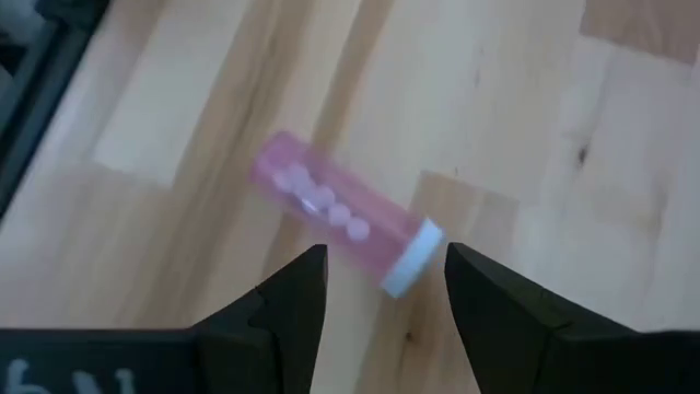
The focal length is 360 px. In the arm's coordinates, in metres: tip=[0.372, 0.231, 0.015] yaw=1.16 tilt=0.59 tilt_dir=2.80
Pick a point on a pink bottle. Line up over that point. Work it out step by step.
Pink bottle: pixel (343, 227)
Spot straight below the gripper: (389, 259)
Error right in the picture ≈ -0.015 m
Error up in the picture ≈ 0.011 m
Picture right, in the arm's axes = (cos(yaw), sin(yaw)) = (cos(1.16), sin(1.16)) = (0.399, 0.917)
Picture up, in the arm's axes = (-sin(yaw), cos(yaw)) = (-0.917, 0.399)
Move = error right * picture right + error up * picture up = -0.015 * (0.399, 0.917) + 0.011 * (-0.917, 0.399) = (-0.016, -0.009) m
New position = tip + move = (0.372, 0.231) + (-0.016, -0.009) = (0.356, 0.222) m
Distance to move = sqrt((-0.016)^2 + (-0.009)^2) = 0.018 m
Lined up already (within 0.02 m)? 0.018 < 0.02, so yes
